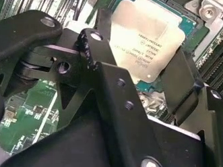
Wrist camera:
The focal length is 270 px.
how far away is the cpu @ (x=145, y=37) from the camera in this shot 14 cm.
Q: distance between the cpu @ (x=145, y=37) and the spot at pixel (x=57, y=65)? 6 cm.
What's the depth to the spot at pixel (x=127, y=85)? 9 cm.
